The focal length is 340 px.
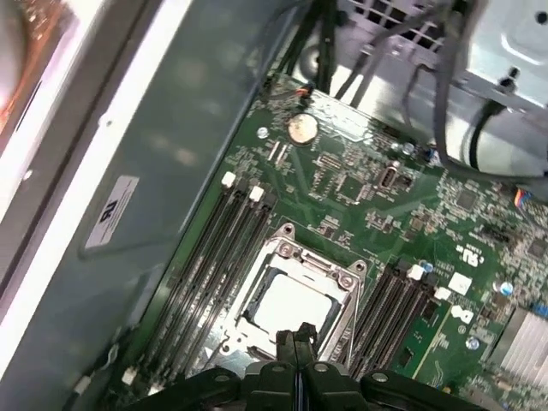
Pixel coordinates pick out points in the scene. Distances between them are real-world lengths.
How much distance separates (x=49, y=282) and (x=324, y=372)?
0.085m

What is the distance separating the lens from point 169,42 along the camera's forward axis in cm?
8.8

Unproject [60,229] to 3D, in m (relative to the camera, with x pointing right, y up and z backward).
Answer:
(-0.056, -0.005, -0.089)

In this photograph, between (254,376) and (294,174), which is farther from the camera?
(294,174)

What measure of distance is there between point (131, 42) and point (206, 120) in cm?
9.3

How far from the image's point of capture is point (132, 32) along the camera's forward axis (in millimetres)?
87

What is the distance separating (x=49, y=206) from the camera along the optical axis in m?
0.089

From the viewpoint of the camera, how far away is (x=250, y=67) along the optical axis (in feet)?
0.678

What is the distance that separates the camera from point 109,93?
0.088 metres

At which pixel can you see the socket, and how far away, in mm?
(347,278), 231 mm

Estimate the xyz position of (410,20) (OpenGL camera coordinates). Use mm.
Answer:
(90, 124, -219)

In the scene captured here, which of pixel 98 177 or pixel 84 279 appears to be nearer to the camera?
pixel 98 177

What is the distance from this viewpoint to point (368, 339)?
0.767 feet

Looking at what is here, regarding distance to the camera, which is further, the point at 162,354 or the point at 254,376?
the point at 162,354

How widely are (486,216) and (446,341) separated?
92mm

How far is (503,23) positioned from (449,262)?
14.8cm

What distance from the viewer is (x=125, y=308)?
0.211 metres

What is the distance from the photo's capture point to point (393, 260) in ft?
0.775
